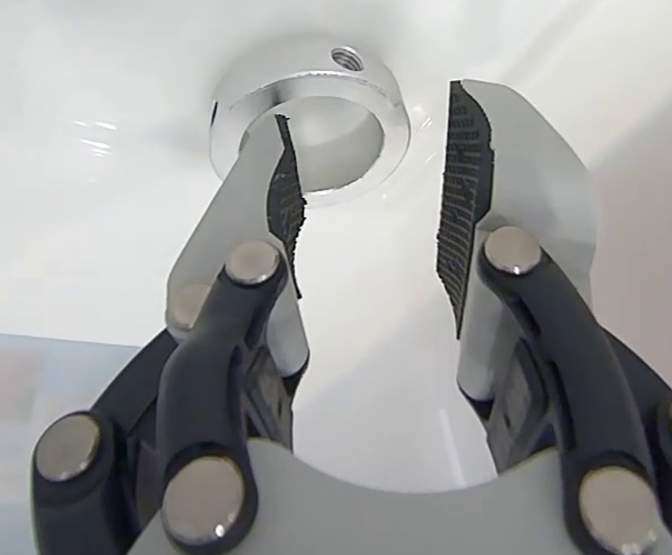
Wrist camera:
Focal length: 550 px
Point (477, 65) appears at a camera distance of 137 millimetres.
The image puts point (636, 62) at a depth of 143 millimetres.
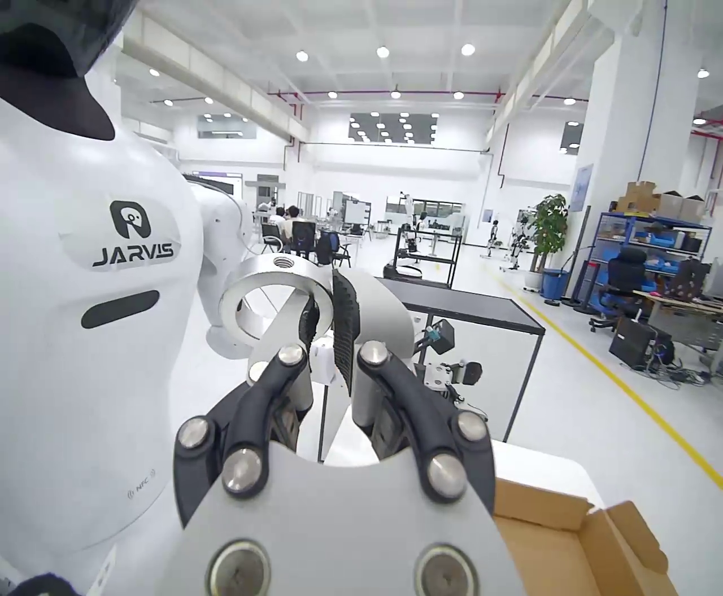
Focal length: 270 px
Point (201, 360) appears at a camera distance of 2070 millimetres.
The image puts point (575, 366) at a depth of 2452 millimetres.
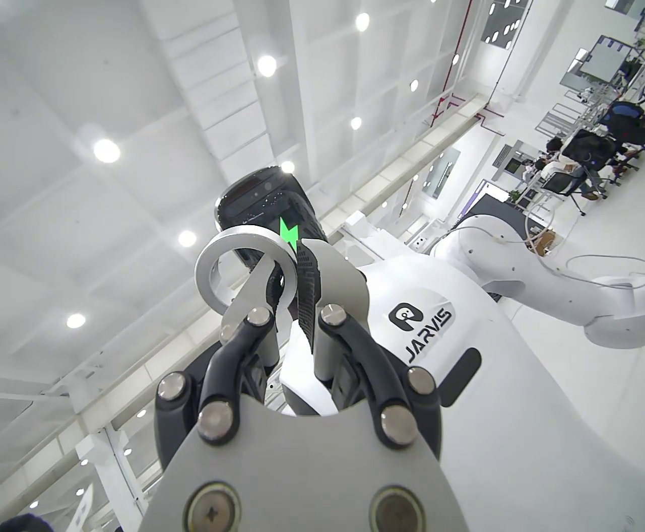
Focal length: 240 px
Point (178, 35) appears at a camera distance of 2318 millimetres.
The image puts point (82, 239) at a depth of 2902 millimetres.
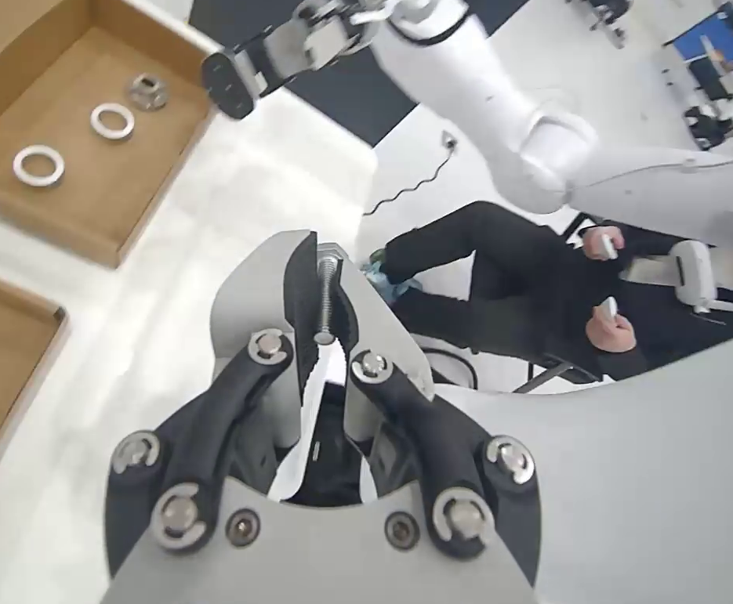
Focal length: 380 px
Point (10, 414) appears at a camera distance of 290 millimetres.
The image puts point (719, 71) at a depth of 4895 millimetres.
